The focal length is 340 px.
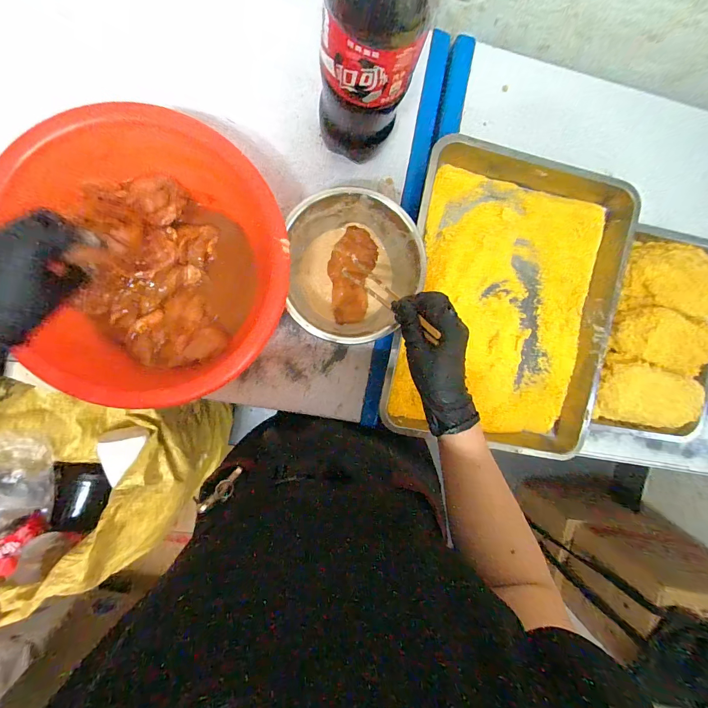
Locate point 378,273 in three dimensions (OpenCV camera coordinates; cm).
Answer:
(3.8, -12.6, 53.0)

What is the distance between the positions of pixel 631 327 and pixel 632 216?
18.0 cm

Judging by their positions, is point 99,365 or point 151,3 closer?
point 99,365

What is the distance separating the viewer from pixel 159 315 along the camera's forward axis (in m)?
0.48

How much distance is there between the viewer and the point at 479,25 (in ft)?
1.87

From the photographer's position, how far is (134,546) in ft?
2.59

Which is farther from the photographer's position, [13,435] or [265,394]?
[13,435]

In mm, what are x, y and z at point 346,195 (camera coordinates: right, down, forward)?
(-9, -201, 430)

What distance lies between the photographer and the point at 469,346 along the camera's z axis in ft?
1.82

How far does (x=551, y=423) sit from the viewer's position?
1.928 ft

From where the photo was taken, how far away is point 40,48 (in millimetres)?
524

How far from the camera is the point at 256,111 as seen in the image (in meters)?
0.62

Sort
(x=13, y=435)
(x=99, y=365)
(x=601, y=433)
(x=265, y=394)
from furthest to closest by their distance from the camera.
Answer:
(x=13, y=435) > (x=601, y=433) > (x=265, y=394) > (x=99, y=365)

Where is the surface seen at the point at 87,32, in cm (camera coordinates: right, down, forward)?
(-41.8, -50.4, 52.9)

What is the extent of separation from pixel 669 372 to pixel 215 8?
3.234ft

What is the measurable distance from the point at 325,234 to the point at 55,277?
1.058ft

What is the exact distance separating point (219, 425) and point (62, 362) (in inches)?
30.67

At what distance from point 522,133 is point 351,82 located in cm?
36.9

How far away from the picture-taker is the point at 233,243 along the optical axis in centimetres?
50.1

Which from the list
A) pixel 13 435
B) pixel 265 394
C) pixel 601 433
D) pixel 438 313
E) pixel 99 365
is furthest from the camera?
pixel 13 435

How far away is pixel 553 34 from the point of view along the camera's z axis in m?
0.55

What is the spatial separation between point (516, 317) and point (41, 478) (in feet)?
3.22

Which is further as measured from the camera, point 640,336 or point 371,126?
point 640,336
